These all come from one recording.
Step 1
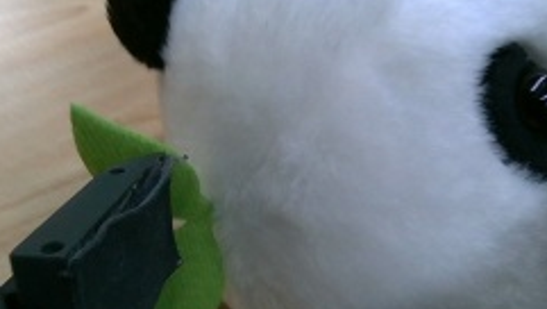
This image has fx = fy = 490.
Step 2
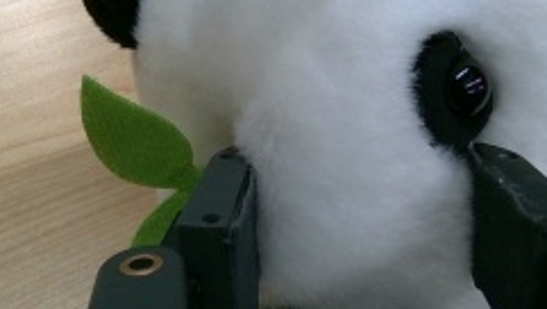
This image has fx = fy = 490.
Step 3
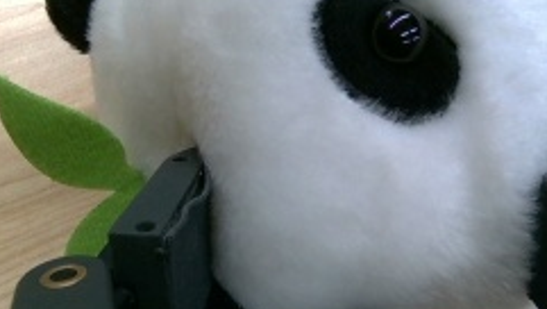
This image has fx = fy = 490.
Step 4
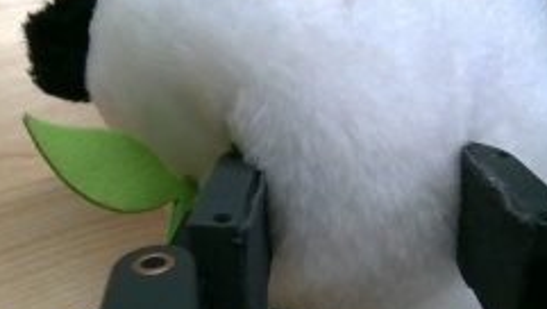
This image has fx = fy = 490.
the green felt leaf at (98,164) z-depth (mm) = 114
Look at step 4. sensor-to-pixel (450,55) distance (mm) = 90
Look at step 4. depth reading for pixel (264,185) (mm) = 87
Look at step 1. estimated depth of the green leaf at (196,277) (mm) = 104
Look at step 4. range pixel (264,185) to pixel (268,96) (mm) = 16
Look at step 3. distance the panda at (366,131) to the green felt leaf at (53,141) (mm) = 81
